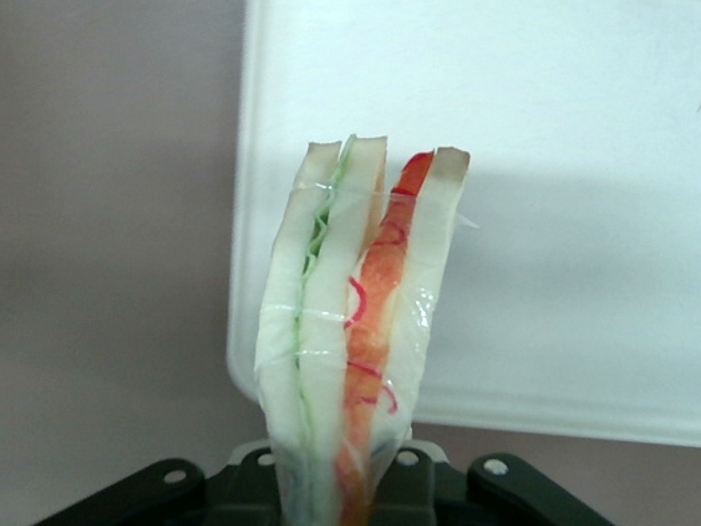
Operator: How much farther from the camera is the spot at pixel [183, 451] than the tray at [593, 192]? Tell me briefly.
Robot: Close to 6.2 cm.
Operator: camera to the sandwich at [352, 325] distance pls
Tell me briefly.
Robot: 11.5 cm from the camera.
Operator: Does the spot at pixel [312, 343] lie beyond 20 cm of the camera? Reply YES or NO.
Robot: NO
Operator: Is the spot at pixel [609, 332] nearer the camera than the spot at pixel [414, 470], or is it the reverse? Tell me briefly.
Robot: That would be the spot at pixel [414, 470].
